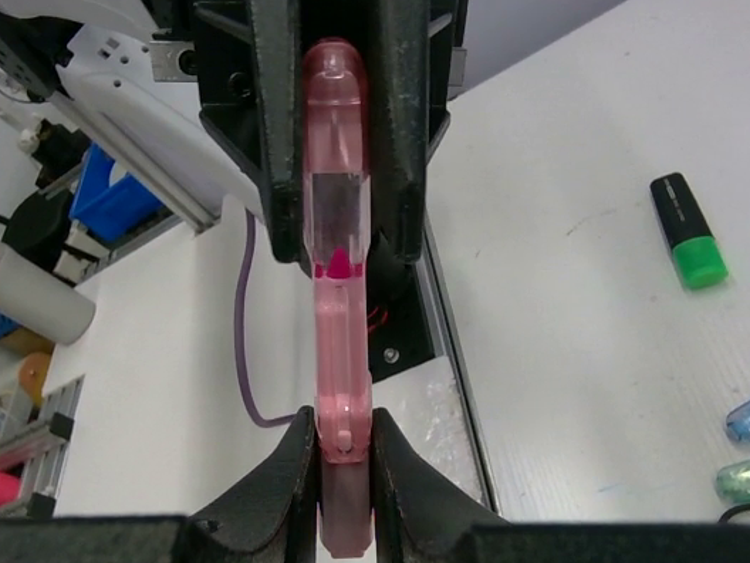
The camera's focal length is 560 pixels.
Tell me how long the pink marker at pixel (337, 185) is, end to end. No need to be exact.
Answer:
around 102 millimeters
Of the pink marker at pixel (337, 185) and the green marker at pixel (700, 267), which one is farther from the camera?
Answer:
Looks like the green marker.
I'm wondering how far the pink marker at pixel (337, 185) is from the green marker at pixel (700, 267). No need to be exact.
Answer:
368 millimeters
